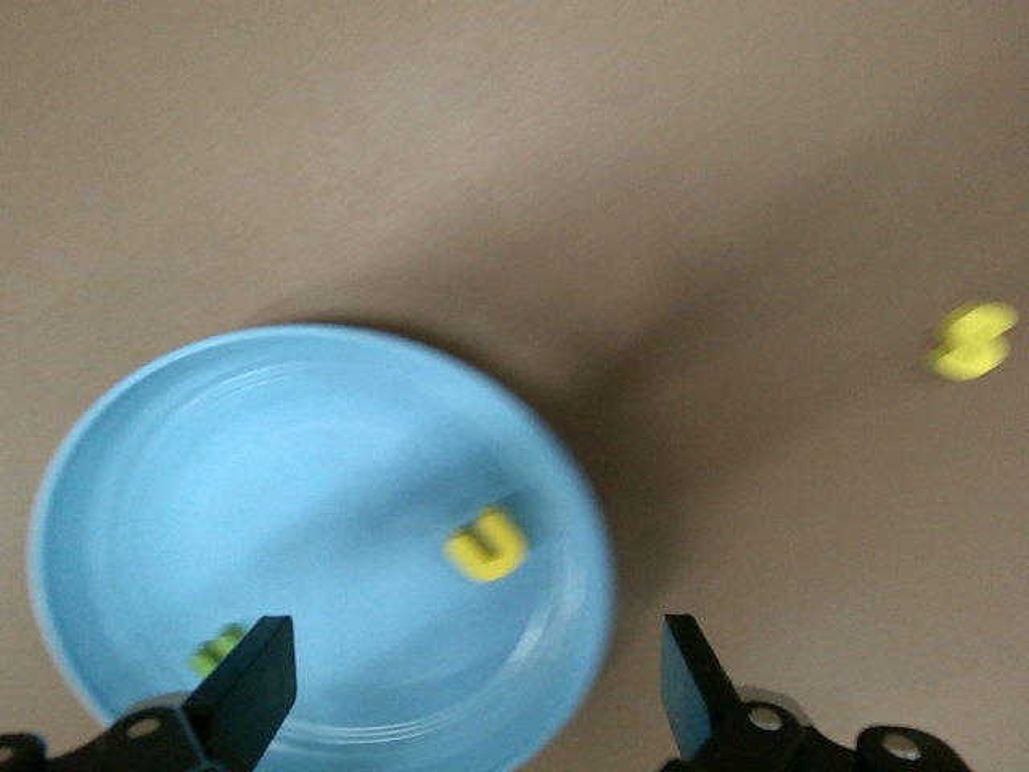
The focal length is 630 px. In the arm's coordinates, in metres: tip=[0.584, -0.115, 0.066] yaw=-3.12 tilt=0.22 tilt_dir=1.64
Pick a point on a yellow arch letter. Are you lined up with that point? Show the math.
Yellow arch letter: pixel (486, 546)
Where the gripper would land: (488, 513)
Error right in the picture ~ -0.001 m
Error up in the picture ~ -0.013 m
Picture right, in the arm's axes = (cos(yaw), sin(yaw)) = (cos(-3.12), sin(-3.12)) = (-1.000, -0.022)
Picture up, in the arm's axes = (-sin(yaw), cos(yaw)) = (0.022, -1.000)
Move = error right * picture right + error up * picture up = -0.001 * (-1.000, -0.022) + (-0.013) * (0.022, -1.000) = (0.001, 0.013) m
Target = tip + move = (0.584, -0.115) + (0.001, 0.013) = (0.585, -0.102) m
Distance to move = sqrt(0.001**2 + 0.013**2) = 0.013 m
Lined up (within 0.02 m)? 0.013 < 0.02, so yes
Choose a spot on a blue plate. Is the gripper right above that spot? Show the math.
Blue plate: pixel (243, 467)
Where the gripper would land: (488, 513)
Error right in the picture ~ -0.089 m
Error up in the picture ~ 0.018 m
Picture right, in the arm's axes = (cos(yaw), sin(yaw)) = (cos(-3.12), sin(-3.12)) = (-1.000, -0.022)
Picture up, in the arm's axes = (-sin(yaw), cos(yaw)) = (0.022, -1.000)
Move = error right * picture right + error up * picture up = -0.089 * (-1.000, -0.022) + 0.018 * (0.022, -1.000) = (0.089, -0.016) m
Target = tip + move = (0.584, -0.115) + (0.089, -0.016) = (0.673, -0.131) m
Distance to move = sqrt(0.089**2 + (-0.016)**2) = 0.090 m
Lined up (within 0.02 m)? 0.090 >= 0.02, so no
